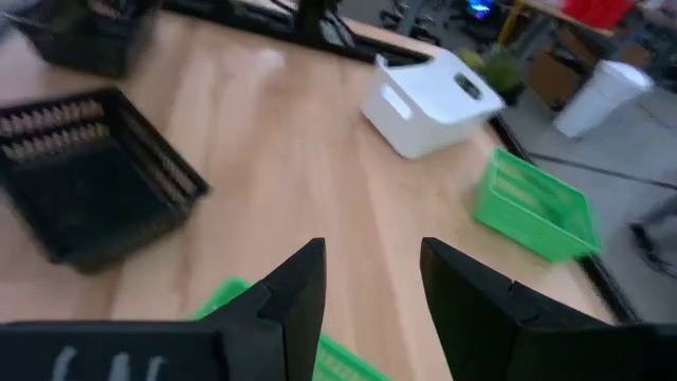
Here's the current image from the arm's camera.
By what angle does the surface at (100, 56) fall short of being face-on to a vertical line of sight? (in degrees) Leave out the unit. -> 81
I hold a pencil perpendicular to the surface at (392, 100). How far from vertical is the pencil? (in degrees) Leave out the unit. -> 87
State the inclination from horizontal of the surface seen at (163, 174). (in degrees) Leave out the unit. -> 79
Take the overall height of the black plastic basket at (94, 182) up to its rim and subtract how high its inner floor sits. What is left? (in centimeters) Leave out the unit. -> 5
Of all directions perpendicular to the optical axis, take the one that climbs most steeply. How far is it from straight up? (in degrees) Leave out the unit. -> 44
